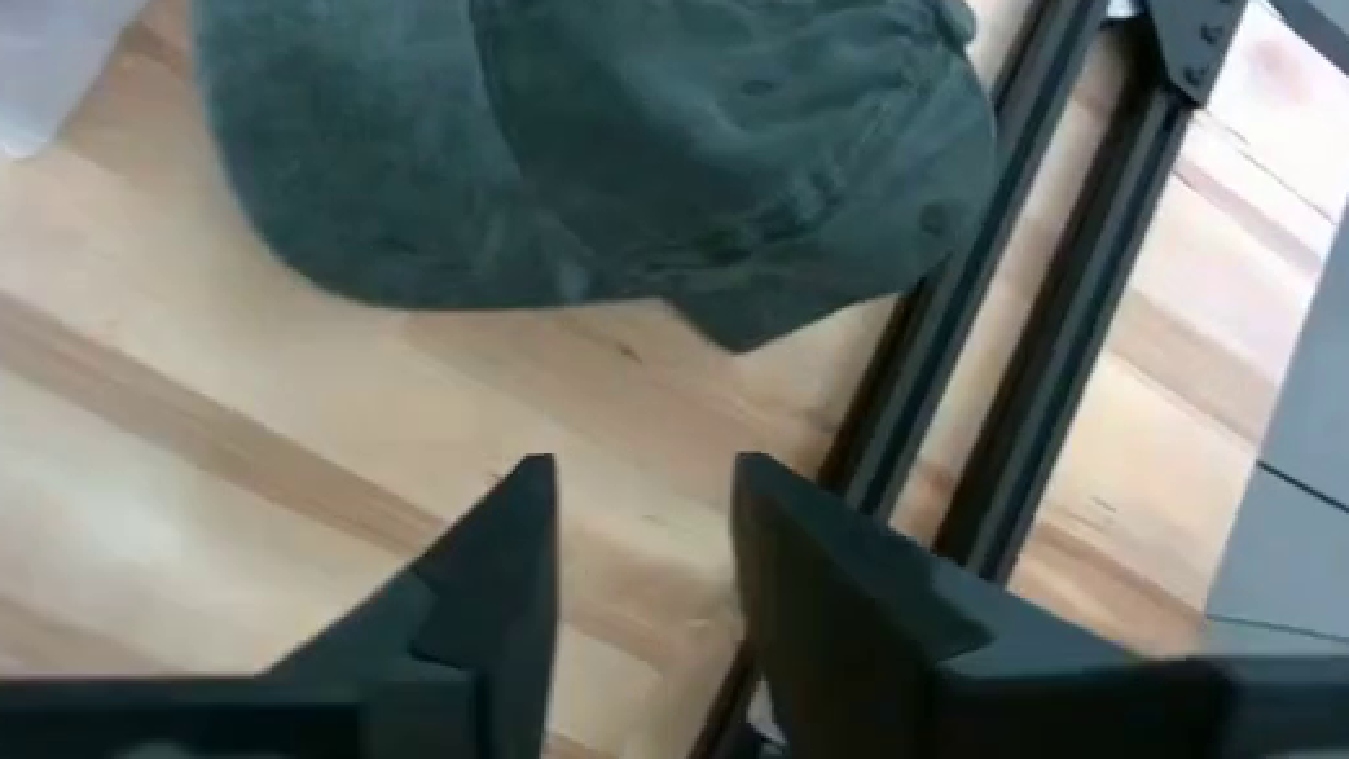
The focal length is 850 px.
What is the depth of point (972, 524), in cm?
30.8
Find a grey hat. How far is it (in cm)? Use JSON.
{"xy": [570, 99], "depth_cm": 22.5}
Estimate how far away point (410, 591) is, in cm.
7.0
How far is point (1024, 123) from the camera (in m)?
0.32
